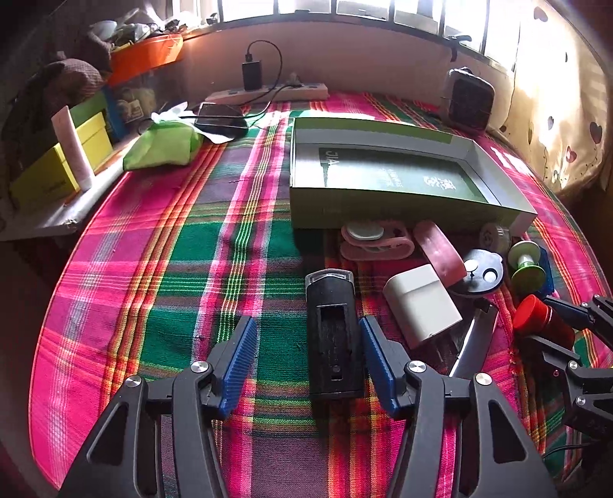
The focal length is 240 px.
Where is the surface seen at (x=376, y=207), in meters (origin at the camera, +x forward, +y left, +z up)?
(0.149, -0.047, 0.035)

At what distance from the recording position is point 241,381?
83 millimetres

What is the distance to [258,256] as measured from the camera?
0.509 ft

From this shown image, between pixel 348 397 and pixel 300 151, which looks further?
pixel 300 151

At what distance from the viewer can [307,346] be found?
4.33 inches

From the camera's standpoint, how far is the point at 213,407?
6.1cm

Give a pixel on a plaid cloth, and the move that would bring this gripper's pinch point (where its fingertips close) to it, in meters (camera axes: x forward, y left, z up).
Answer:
(172, 268), offset (0.019, 0.095, 0.029)

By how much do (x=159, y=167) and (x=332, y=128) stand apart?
22.0 cm

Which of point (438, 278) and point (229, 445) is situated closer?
point (229, 445)

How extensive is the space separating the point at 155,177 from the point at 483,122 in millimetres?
585

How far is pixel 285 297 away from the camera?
0.138 metres

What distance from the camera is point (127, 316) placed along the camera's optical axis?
12.5 cm

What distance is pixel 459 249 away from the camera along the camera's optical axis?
0.520 feet

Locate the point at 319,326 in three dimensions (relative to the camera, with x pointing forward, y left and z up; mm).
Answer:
(108, -6, -31)

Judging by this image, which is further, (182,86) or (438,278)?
(182,86)

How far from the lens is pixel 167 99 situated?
40.8 cm

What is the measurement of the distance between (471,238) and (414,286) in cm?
10.1

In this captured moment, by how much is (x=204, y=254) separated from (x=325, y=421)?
0.132 meters
